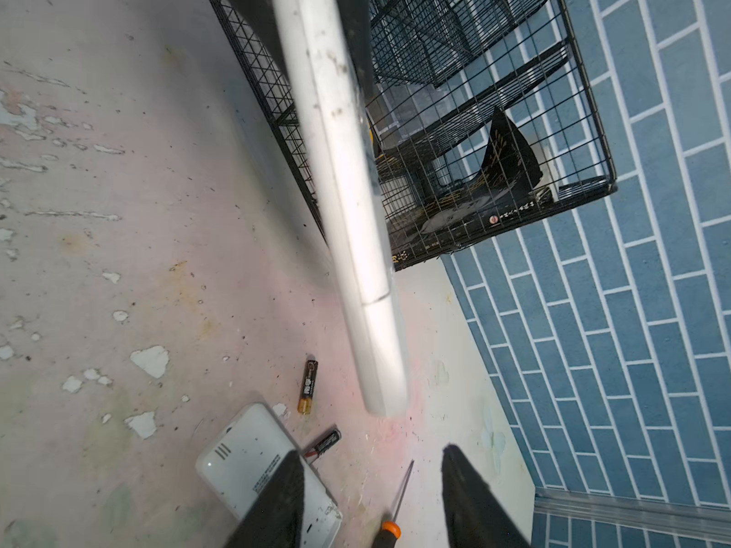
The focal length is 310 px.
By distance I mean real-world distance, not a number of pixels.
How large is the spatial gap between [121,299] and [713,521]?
0.908 metres

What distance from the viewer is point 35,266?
17.0 centimetres

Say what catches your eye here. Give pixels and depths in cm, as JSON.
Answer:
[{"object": "batteries", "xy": [308, 385], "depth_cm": 27.2}, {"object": "plate", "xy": [250, 465], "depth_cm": 20.8}]

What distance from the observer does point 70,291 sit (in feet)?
0.581

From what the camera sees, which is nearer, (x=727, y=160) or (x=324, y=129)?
(x=324, y=129)

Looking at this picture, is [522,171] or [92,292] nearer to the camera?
[92,292]

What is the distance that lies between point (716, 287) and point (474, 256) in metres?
0.323

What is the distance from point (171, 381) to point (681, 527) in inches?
33.49

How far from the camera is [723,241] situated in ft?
1.305

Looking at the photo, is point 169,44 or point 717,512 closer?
point 169,44

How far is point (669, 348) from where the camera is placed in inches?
18.36

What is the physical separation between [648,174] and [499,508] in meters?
0.520

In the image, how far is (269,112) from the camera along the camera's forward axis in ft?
1.073

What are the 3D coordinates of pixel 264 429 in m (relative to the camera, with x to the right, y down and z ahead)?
(-0.074, 0.107, 0.222)

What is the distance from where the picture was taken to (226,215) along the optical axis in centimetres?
26.4

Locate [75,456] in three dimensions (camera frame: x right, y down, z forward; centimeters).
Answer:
(-15.2, 9.0, 16.0)

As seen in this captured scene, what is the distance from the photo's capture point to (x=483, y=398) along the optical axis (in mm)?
560

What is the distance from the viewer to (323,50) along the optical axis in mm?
75
